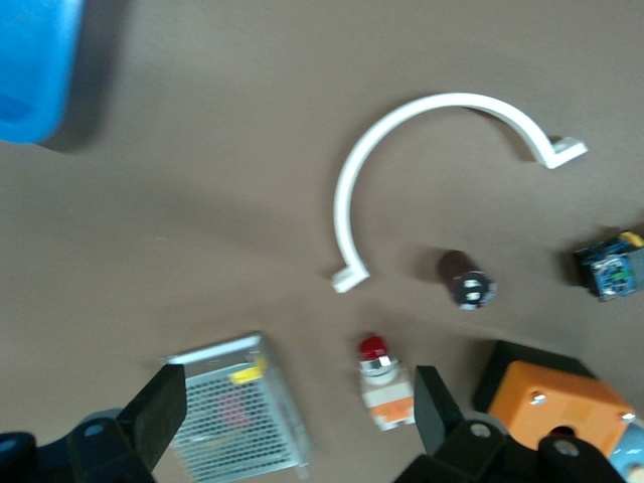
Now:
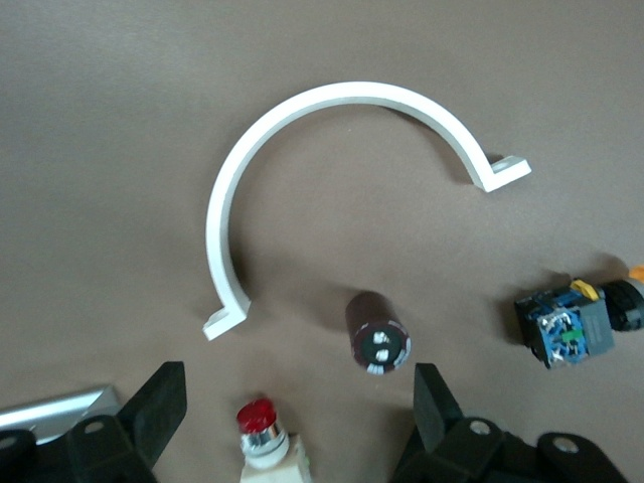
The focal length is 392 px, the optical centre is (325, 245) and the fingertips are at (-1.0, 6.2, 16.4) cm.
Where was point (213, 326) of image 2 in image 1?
[342, 283]
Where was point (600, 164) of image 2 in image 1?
out of view
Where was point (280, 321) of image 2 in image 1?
[386, 277]
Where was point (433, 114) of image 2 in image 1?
[504, 111]
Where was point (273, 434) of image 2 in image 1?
[386, 360]
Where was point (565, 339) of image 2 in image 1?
[615, 279]
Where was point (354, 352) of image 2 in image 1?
[450, 295]
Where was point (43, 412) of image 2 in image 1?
[215, 351]
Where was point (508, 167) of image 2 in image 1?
[567, 148]
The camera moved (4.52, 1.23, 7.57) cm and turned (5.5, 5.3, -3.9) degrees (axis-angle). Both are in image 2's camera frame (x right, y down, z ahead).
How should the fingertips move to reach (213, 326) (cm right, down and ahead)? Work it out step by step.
Same point in image 1: (342, 283)
Lens distortion: small
Without the rotation = (342, 283) rotated by (-5.5, -5.3, 3.9) degrees = (302, 321)
Disparity in x = 302 - 213 = 89 px
Pixels from centre = 302 - 325 = -23 px
Depth = (focal length * move right - pixels from centre * move ahead) / disparity = (392 * 4.52 - (-23) * 7.57) / 89 = (1771.84 - (-174.11)) / 89 = 1945.95 / 89 = 21.9 cm
Right of the camera = (x - centre x) * depth / focal length = (213 - 325) * 21.9 / 392 = -6.3 cm
Down from the camera = (y - centre y) * depth / focal length = (326 - 245) * 21.9 / 392 = 4.5 cm
From the fingertips = (right, down, depth) - fingertips = (-6.3, 4.5, 21.9) - (-1.0, 6.2, 16.4) = (-5.3, -1.7, 5.5) cm
Between the fingers? no
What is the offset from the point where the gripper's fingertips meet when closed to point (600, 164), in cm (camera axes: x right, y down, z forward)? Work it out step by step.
Same point in image 1: out of view, so can't triangulate
Depth by eye ~ 22.6 cm
Right of the camera ~ 16.1 cm
Down from the camera ~ -4.8 cm
From the fingertips = (right, down, depth) - fingertips = (16.1, -4.8, 22.6) - (-1.0, 6.2, 16.4) = (17.1, -11.0, 6.2) cm
Between the fingers? no
